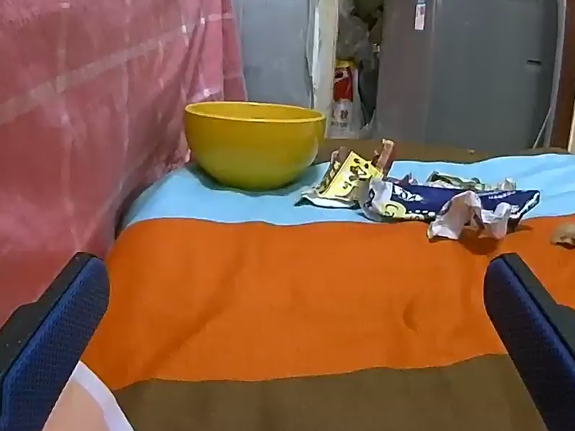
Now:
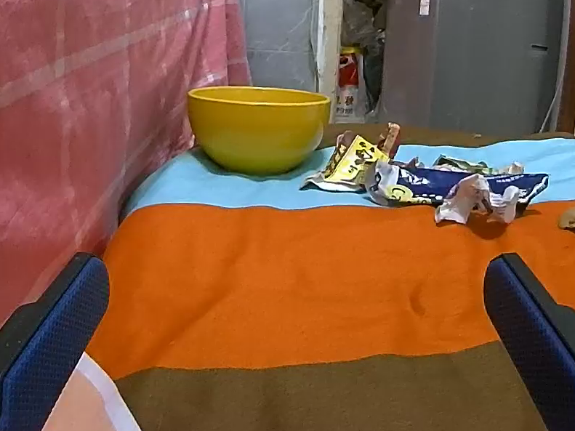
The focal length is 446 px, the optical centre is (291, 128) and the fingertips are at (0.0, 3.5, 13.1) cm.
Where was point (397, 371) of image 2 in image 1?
[391, 384]
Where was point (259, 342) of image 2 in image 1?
[255, 355]
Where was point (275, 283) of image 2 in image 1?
[272, 298]
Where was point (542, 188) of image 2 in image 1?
[534, 204]
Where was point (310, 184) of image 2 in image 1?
[305, 200]
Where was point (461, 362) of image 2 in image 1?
[453, 376]
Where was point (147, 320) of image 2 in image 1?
[146, 333]
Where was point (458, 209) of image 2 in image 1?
[451, 225]
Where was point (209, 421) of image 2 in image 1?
out of view
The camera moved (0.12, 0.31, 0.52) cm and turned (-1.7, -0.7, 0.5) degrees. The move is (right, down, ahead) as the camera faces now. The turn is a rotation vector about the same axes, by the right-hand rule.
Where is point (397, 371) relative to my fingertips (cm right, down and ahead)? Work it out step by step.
Match in image 1: (391, 384)
Lens distortion: too large to triangulate
Depth by eye ≈ 17.6 cm
Right of the camera ≈ 4.8 cm
Down from the camera ≈ 11.0 cm
Offset = (right, down, depth) − fingertips = (4.8, 11.0, 17.6) − (0.0, 3.5, 13.1) = (4.8, 7.5, 4.5) cm
Between the fingers? no
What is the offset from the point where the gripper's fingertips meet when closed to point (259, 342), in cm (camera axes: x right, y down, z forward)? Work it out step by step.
Match in image 1: (255, 355)
Lens distortion: too large to triangulate
Depth by eye ≈ 19.4 cm
Right of the camera ≈ -1.5 cm
Down from the camera ≈ 10.2 cm
Offset = (right, down, depth) − fingertips = (-1.5, 10.2, 19.4) − (0.0, 3.5, 13.1) = (-1.5, 6.7, 6.3) cm
Between the fingers? no
